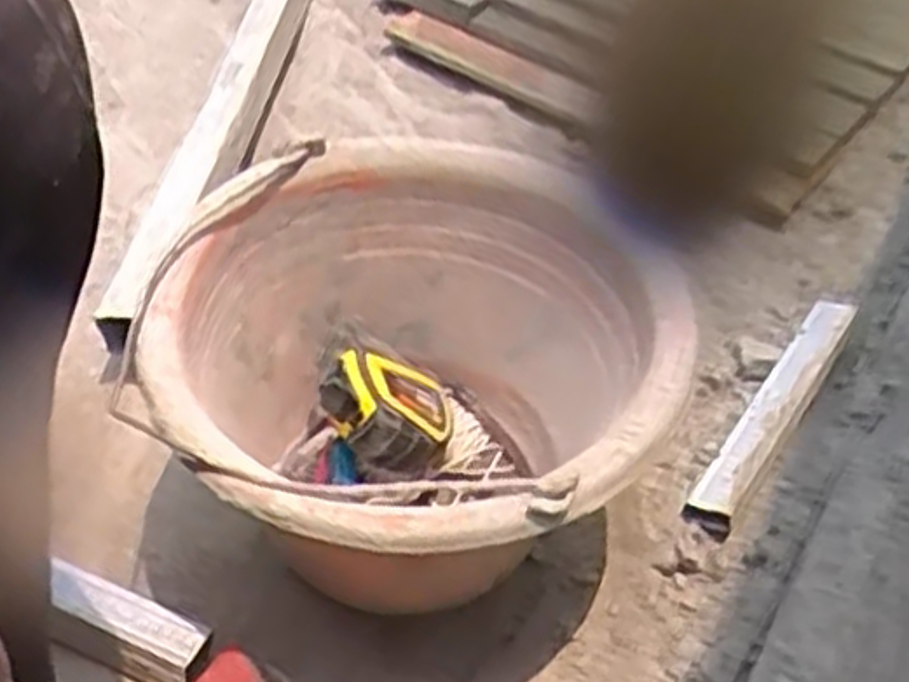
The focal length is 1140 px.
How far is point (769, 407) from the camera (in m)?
0.67
